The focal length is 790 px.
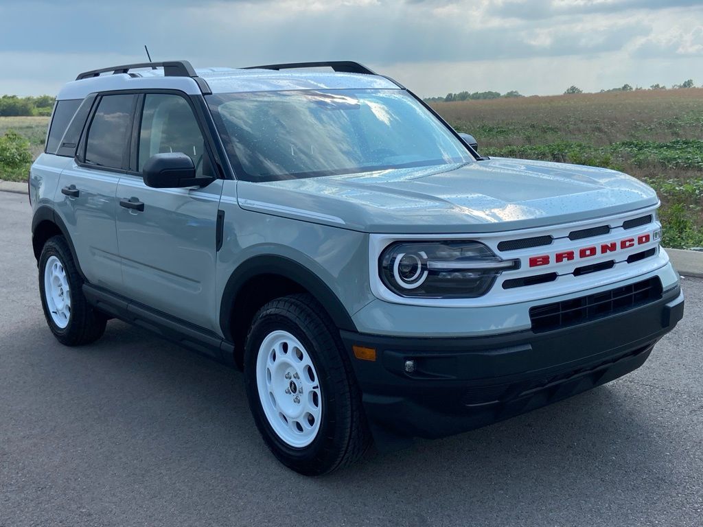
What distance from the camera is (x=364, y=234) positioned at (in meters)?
3.23

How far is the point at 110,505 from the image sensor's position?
355cm

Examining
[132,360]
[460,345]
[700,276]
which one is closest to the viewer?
[460,345]

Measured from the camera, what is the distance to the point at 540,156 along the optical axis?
25.9 meters

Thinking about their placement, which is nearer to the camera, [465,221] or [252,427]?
[465,221]

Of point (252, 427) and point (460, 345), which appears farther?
point (252, 427)

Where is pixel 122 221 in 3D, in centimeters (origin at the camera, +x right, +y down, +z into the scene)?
(-141, -26, 487)

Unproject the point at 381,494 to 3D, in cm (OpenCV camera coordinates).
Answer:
(13, 103, 354)

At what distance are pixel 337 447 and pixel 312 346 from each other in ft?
1.53

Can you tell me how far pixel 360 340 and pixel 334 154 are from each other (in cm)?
146

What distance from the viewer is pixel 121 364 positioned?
18.3 feet

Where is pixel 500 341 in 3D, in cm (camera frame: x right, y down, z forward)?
(58, 31, 311)

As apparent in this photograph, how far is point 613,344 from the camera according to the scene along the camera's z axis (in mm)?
3434

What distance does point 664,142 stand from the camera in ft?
97.1

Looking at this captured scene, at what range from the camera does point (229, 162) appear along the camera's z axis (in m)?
4.13

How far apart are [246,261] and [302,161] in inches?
27.7

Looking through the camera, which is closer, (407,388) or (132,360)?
(407,388)

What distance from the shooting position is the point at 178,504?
3527mm

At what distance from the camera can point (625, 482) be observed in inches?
138

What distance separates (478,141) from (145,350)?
31.5m

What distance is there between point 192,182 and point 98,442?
4.86 ft

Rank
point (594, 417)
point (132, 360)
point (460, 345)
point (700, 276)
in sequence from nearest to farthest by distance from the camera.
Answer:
point (460, 345)
point (594, 417)
point (132, 360)
point (700, 276)

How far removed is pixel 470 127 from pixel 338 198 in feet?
138
